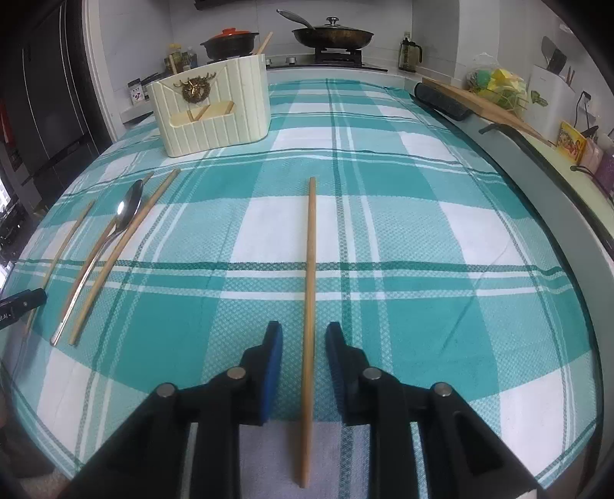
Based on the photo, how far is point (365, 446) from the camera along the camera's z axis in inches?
3.43

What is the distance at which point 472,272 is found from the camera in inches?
5.71

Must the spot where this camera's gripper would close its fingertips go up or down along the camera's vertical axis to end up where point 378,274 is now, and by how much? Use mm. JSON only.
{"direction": "up", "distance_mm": 31}

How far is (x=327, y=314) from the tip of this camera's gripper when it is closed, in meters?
0.016

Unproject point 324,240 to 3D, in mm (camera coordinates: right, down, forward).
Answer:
(16, -19, 170)

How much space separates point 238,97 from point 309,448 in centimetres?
33.9

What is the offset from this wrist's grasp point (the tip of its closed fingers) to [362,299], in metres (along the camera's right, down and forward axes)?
(0.035, -0.016, 0.011)

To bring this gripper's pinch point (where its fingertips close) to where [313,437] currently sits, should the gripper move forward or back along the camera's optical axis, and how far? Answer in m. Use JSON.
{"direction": "back", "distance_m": 0.036}

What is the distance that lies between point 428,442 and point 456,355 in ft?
0.264

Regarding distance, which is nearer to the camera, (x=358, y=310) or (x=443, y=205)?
(x=358, y=310)

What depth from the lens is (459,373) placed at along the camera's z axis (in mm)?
103

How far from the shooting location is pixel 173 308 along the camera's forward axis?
0.456ft

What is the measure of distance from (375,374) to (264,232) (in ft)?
0.439

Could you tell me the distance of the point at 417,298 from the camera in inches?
5.38

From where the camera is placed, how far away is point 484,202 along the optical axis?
197mm

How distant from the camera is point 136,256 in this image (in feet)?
0.552

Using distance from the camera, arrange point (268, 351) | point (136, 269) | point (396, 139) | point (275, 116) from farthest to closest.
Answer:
point (275, 116)
point (396, 139)
point (136, 269)
point (268, 351)

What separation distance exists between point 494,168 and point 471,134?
0.083 metres

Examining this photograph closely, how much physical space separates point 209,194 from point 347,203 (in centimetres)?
13.4

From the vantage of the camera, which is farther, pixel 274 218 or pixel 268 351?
pixel 274 218

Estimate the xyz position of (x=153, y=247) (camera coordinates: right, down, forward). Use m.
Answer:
(-0.129, -0.016, 0.175)

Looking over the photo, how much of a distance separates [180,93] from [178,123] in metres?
0.046

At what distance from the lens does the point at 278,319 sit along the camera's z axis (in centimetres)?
13.4

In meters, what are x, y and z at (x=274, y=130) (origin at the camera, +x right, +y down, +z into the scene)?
(-0.042, -0.202, 0.311)

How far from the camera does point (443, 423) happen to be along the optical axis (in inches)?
1.84

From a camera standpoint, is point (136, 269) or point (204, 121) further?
point (204, 121)

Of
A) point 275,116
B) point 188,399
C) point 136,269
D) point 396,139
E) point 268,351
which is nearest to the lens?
point 188,399
